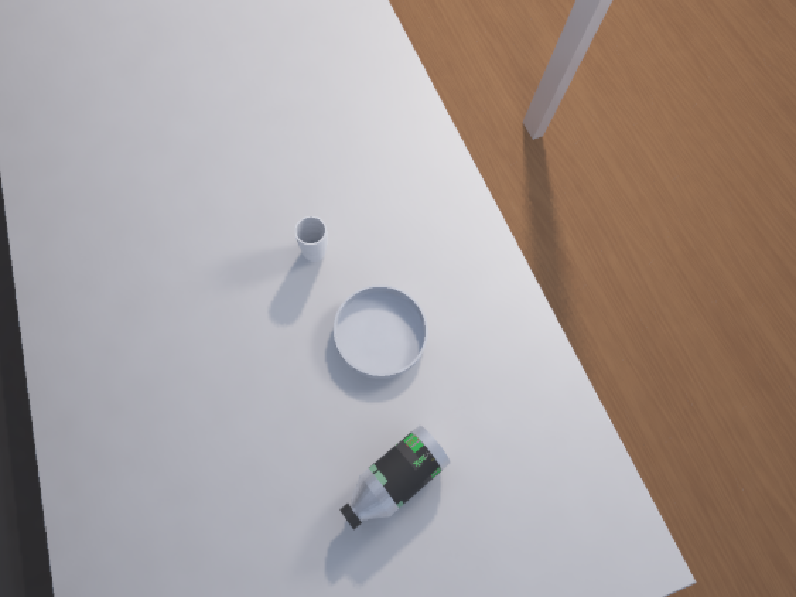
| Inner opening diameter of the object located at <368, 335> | 5.2 inches |
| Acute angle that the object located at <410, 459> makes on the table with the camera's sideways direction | 40 degrees |
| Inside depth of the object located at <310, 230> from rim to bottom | 2.8 inches |
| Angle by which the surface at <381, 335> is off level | 0 degrees |
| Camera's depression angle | 70 degrees |
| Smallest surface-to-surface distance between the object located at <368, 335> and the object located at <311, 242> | 3.1 inches |
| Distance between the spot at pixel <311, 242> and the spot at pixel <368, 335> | 7.0 inches |
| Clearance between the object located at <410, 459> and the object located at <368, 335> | 3.0 inches |
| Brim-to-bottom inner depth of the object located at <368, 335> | 0.8 inches |
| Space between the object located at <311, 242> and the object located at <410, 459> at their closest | 11.4 inches |
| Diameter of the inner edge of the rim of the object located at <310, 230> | 1.7 inches |
